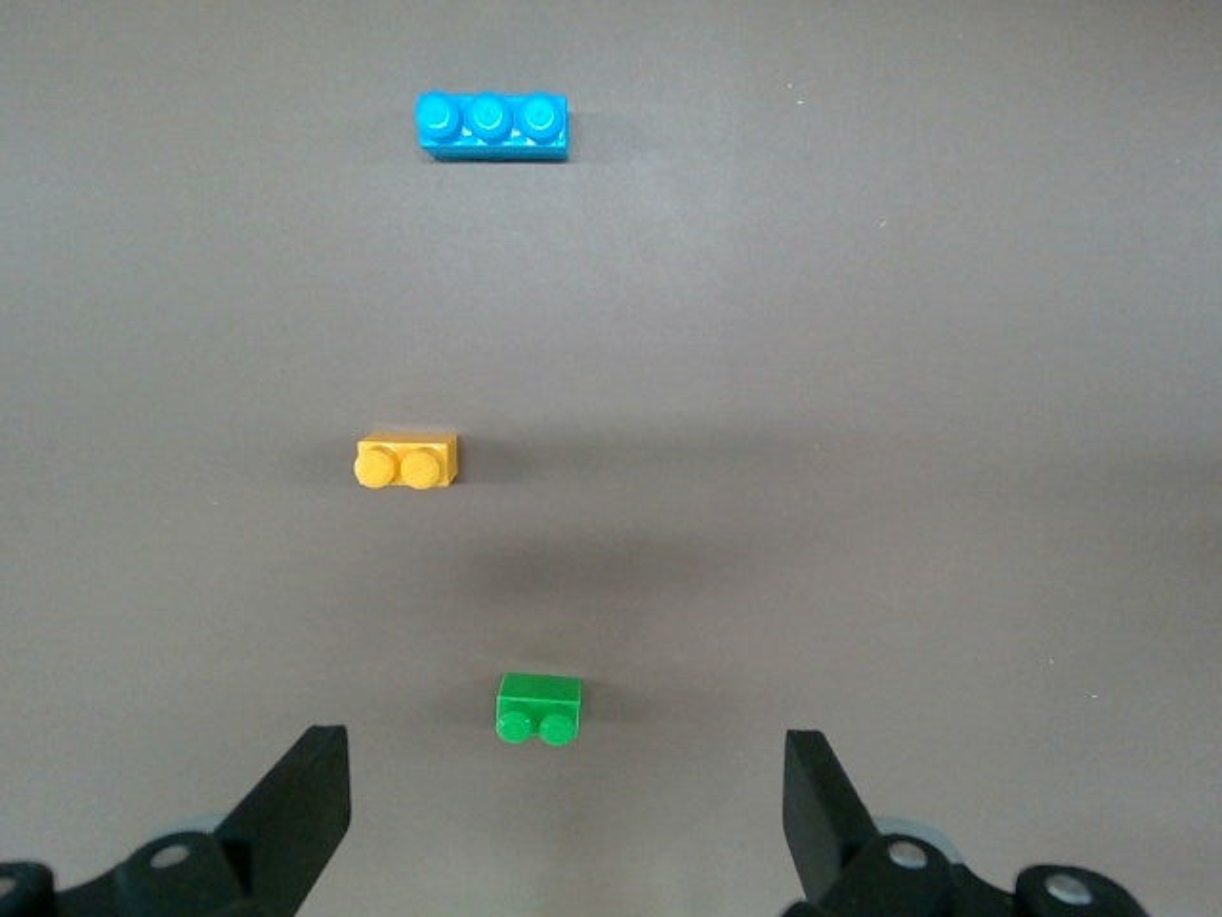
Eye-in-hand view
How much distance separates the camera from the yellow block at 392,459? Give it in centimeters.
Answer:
50.1
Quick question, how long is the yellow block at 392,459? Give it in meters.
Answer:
0.067
